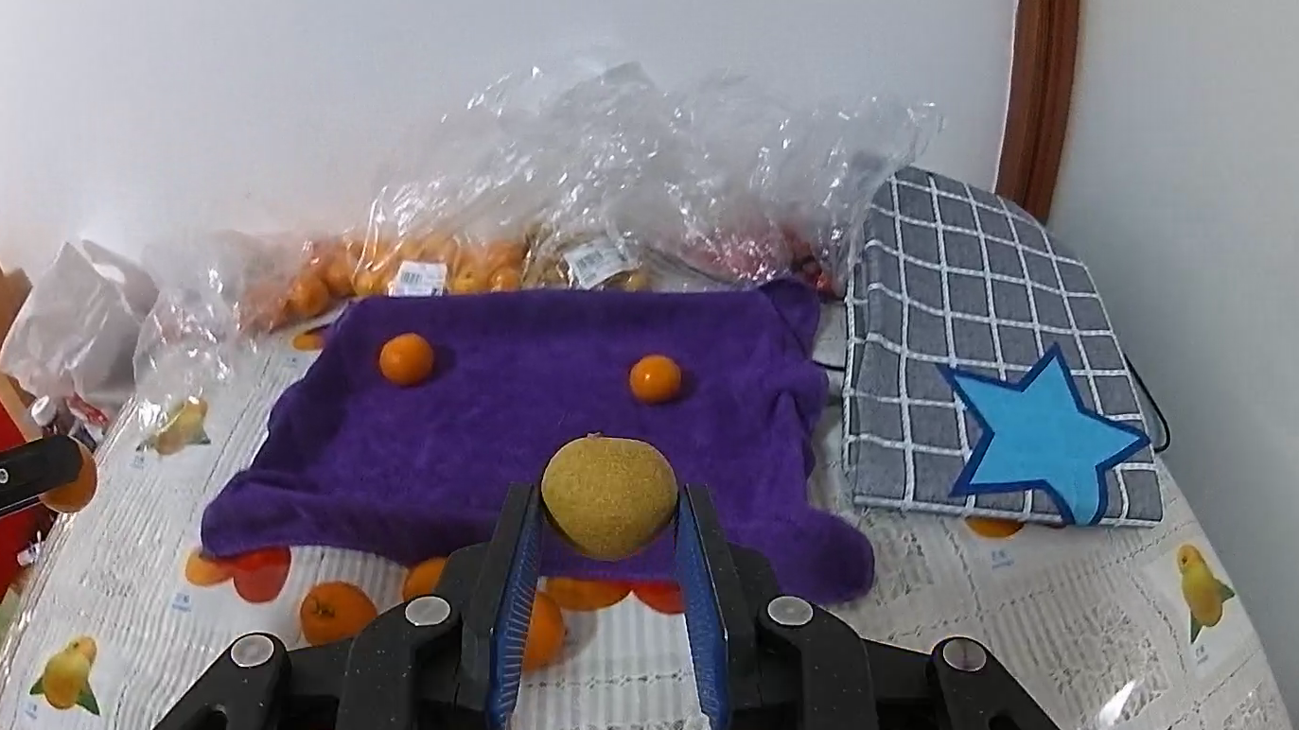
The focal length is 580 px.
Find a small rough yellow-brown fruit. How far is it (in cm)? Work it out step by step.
Pixel: (609, 509)
Edges: (599, 560), (618, 438)
Size in pixels = √((618 - 599)² + (560 - 438)²) = 123 px
Real size ≈ 2.5 cm
Distance from the camera = focal length · real size / size in pixels = 580 · 2.5 / 123 = 11.8 cm
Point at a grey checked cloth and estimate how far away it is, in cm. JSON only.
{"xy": [976, 315], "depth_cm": 37.8}
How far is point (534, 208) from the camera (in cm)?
51.5
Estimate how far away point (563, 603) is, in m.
0.282
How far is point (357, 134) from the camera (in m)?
0.529
